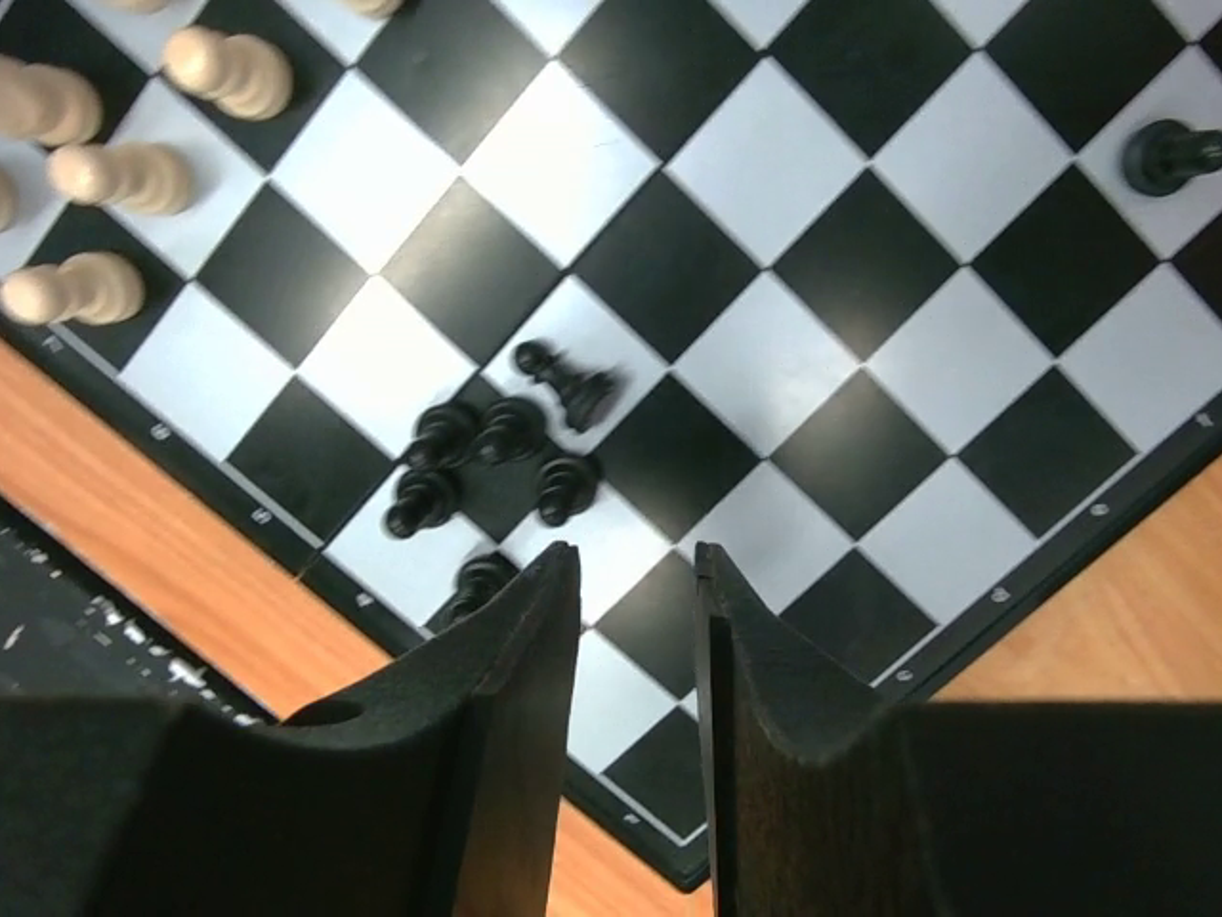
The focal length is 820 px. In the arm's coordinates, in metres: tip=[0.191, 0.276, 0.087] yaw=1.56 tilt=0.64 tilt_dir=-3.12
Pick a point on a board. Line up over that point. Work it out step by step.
Board: at (785, 199)
Spot straight below the gripper: (650, 484)
Error right in the picture ≈ 0.030 m
Error up in the picture ≈ 0.066 m
Picture right, in the arm's axes = (cos(yaw), sin(yaw)) = (cos(1.56), sin(1.56)) = (0.011, 1.000)
Picture up, in the arm's axes = (-sin(yaw), cos(yaw)) = (-1.000, 0.011)
Move = error right · picture right + error up · picture up = 0.030 · (0.011, 1.000) + 0.066 · (-1.000, 0.011) = (-0.066, 0.031) m
Target = tip + move = (0.191, 0.276) + (-0.066, 0.031) = (0.125, 0.307) m
Length of the move = √((-0.066)² + 0.031²) = 0.073 m
Lined up before moving (within 0.02 m)? 0.073 ≥ 0.02, so no
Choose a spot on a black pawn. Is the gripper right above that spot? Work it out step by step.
Black pawn: at (1173, 153)
Spot straight below the gripper: (650, 484)
Error right in the picture ≈ 0.107 m
Error up in the picture ≈ 0.074 m
Picture right, in the arm's axes = (cos(yaw), sin(yaw)) = (cos(1.56), sin(1.56)) = (0.011, 1.000)
Picture up, in the arm's axes = (-sin(yaw), cos(yaw)) = (-1.000, 0.011)
Move = error right · picture right + error up · picture up = 0.107 · (0.011, 1.000) + 0.074 · (-1.000, 0.011) = (-0.073, 0.108) m
Target = tip + move = (0.191, 0.276) + (-0.073, 0.108) = (0.118, 0.384) m
Length of the move = √((-0.073)² + 0.108²) = 0.130 m
Lined up (within 0.02 m)? 0.130 ≥ 0.02, so no
